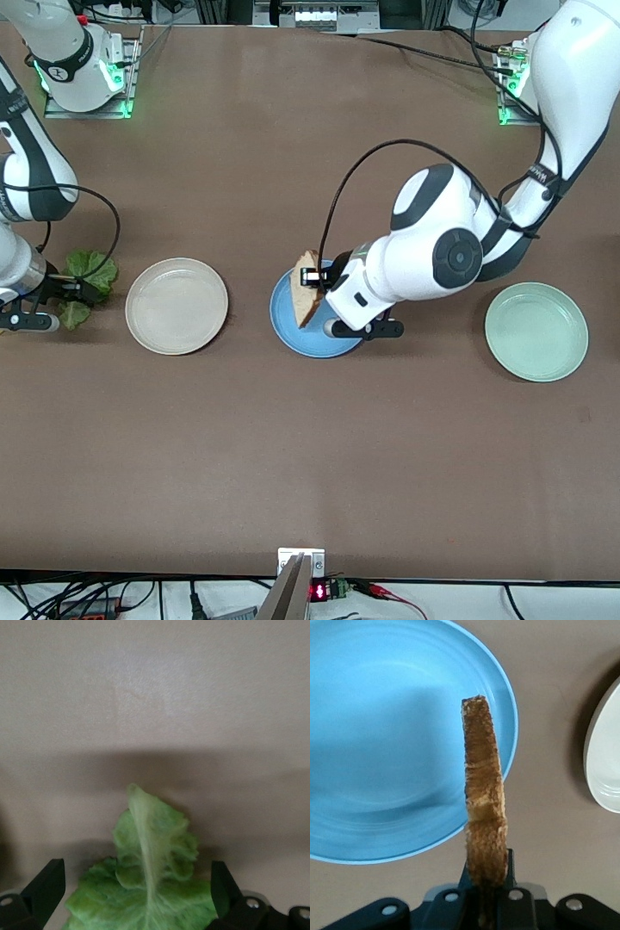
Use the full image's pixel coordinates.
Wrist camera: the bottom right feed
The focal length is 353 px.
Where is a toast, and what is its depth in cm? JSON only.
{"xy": [482, 788], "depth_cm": 14.3}
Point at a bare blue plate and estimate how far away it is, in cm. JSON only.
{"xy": [349, 743], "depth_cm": 25.4}
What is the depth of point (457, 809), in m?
0.313
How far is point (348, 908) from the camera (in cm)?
31.9
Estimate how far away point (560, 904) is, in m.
0.111
